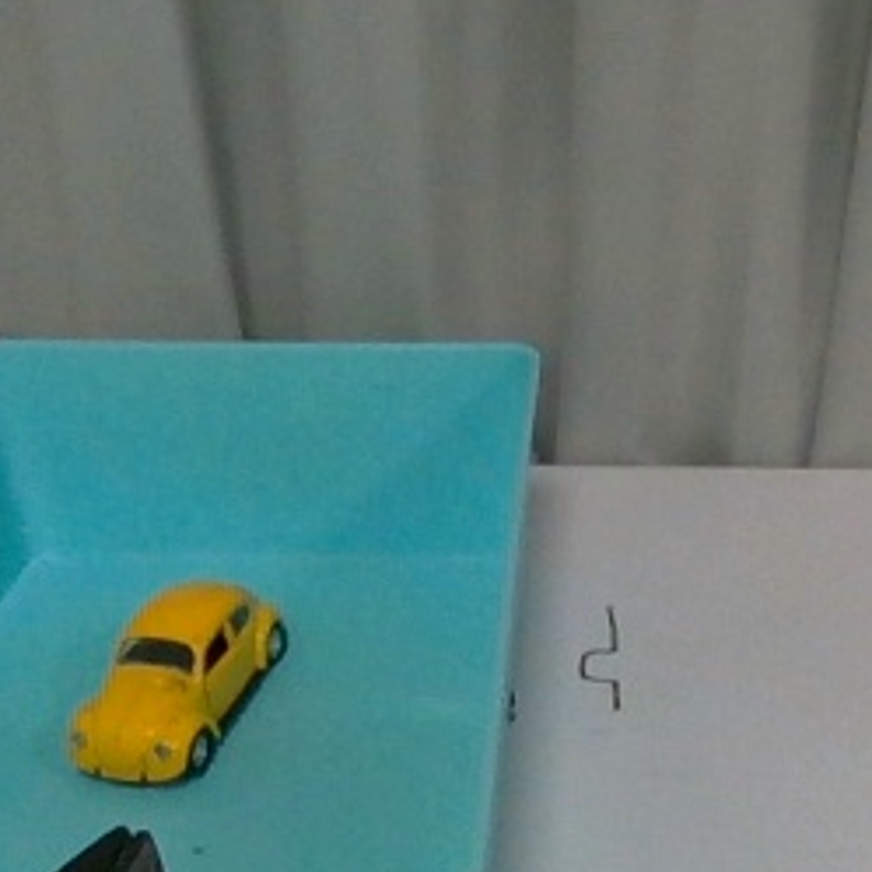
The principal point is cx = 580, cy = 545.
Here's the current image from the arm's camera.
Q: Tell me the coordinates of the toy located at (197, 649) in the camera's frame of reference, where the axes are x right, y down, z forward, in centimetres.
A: [-13.2, 3.6, 48.3]
